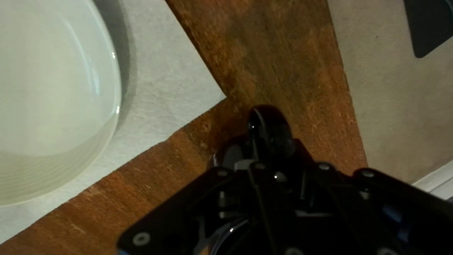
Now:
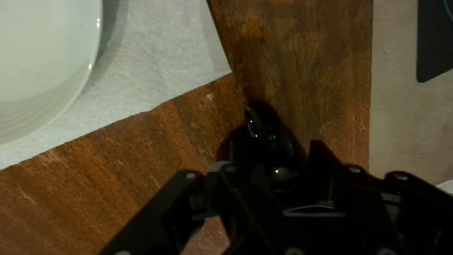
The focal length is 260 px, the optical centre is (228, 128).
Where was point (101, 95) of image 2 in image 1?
[125, 135]
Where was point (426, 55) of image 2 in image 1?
[419, 31]
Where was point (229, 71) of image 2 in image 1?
[224, 96]
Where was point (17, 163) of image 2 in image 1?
[67, 201]
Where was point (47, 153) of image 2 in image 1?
[89, 189]
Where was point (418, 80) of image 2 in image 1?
[417, 56]
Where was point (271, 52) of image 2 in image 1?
[256, 75]
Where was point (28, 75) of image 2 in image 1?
[70, 131]
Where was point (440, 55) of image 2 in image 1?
[433, 27]
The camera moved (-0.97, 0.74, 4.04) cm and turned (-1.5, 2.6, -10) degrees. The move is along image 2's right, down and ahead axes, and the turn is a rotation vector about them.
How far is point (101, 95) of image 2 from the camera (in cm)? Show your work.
Match in image 1: (125, 135)
Lens distortion: small
With the camera's turn undone = (125, 135) rotated by (1.5, -2.6, 10) degrees = (112, 109)
Parallax in y = 109 - 95 = 14 px
Pixels from centre = 109 - 128 = -19 px
Depth = (focal length · move down - pixels from centre · move ahead) / parallax = (260 · 0.74 - (-19) · 4.04) / 14 = (192.4 - (-76.76)) / 14 = 269.16 / 14 = 19.2 cm
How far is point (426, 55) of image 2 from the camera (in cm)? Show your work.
Match in image 1: (419, 31)
Lens distortion: small
With the camera's turn undone = (419, 31) rotated by (1.5, -2.6, 10) degrees = (417, 59)
Parallax in x = 417 - 426 = -9 px, too small to triangulate
Depth by eye ≈ 114.6 cm
